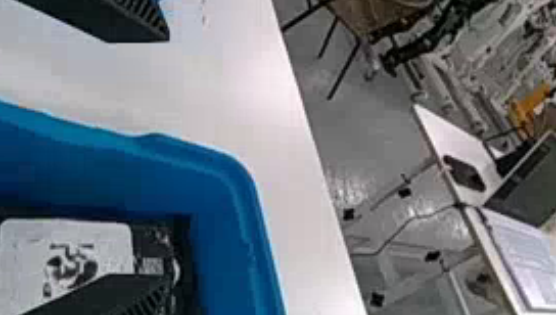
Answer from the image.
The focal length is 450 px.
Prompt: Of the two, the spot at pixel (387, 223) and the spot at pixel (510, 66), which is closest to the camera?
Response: The spot at pixel (387, 223).

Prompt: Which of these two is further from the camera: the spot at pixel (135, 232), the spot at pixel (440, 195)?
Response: The spot at pixel (440, 195).

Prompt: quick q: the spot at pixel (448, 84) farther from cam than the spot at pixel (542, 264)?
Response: Yes.

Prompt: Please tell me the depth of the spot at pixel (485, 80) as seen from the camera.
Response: Roughly 16.3 ft.

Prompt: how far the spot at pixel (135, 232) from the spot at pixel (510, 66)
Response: Roughly 17.7 ft.

